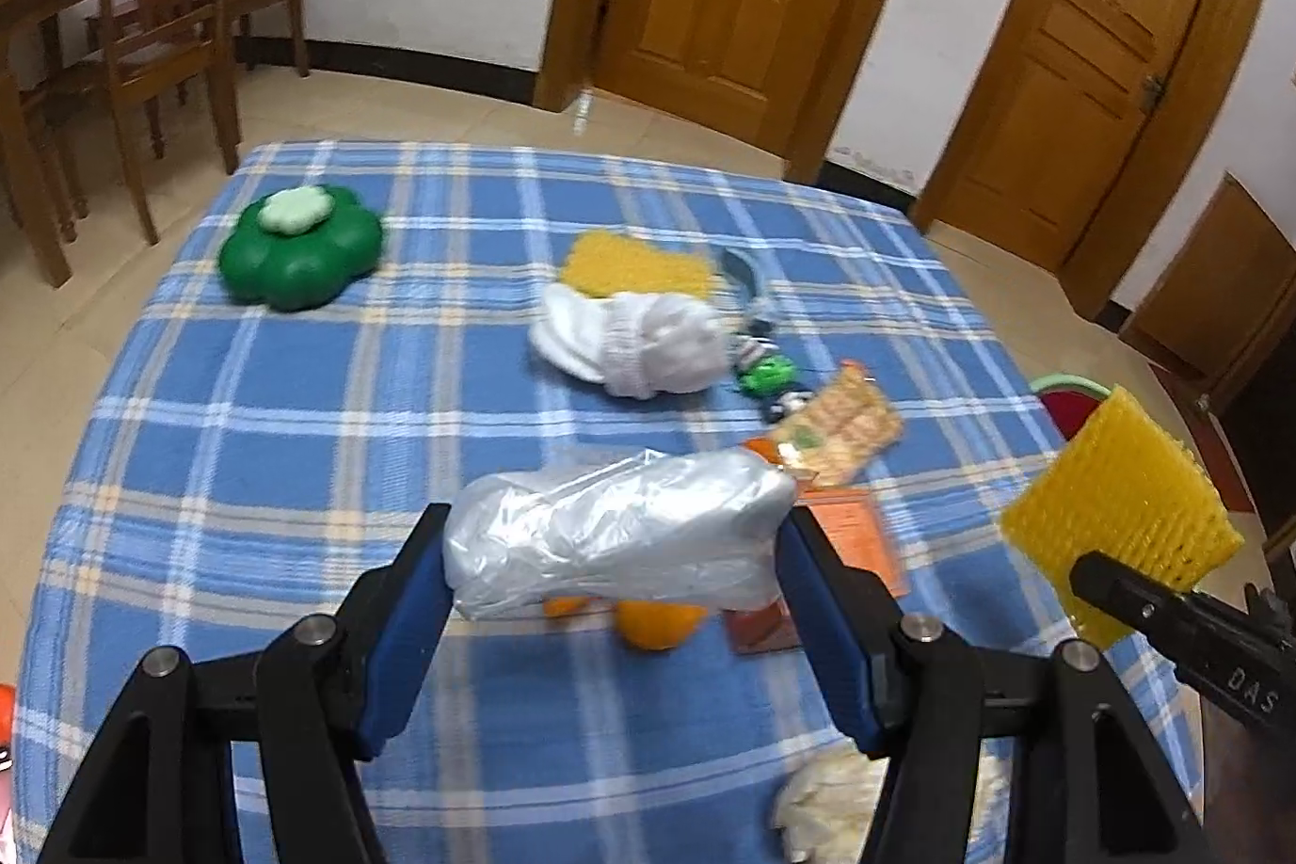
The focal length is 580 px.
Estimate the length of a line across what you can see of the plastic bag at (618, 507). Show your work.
Real span ~ 2.9 cm
Edges: (617, 456), (622, 597)
Apparent span = sqrt((622 - 617)**2 + (597 - 456)**2) = 141 px
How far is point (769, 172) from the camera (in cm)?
184.7
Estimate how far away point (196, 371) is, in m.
0.22
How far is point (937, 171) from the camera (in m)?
1.66
